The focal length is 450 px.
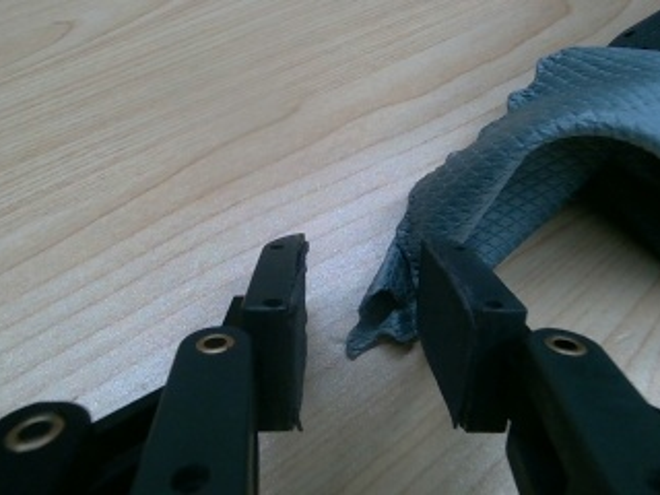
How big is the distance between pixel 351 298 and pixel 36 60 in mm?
152

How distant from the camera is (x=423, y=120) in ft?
0.495

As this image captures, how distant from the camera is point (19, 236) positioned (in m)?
0.123

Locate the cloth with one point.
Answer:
[607,114]

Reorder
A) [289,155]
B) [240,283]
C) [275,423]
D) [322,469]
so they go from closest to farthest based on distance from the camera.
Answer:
[275,423], [322,469], [240,283], [289,155]

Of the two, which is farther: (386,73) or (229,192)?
(386,73)

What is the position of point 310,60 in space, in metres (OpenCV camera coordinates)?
(-0.007, -0.070, 0.167)

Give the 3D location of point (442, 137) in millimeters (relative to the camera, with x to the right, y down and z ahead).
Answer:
(37, -36, 147)

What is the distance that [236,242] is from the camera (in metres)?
0.124

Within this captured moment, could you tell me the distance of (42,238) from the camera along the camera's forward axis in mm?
123

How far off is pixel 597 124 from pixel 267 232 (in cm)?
8.1

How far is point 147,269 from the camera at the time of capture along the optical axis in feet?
0.389

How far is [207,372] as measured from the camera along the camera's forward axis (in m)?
0.061

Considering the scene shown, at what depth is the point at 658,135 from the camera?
0.264 ft

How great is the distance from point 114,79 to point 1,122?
40 mm

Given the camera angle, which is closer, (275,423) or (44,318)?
(275,423)

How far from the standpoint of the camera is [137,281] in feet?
0.382

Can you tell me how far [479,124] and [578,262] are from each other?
0.056m
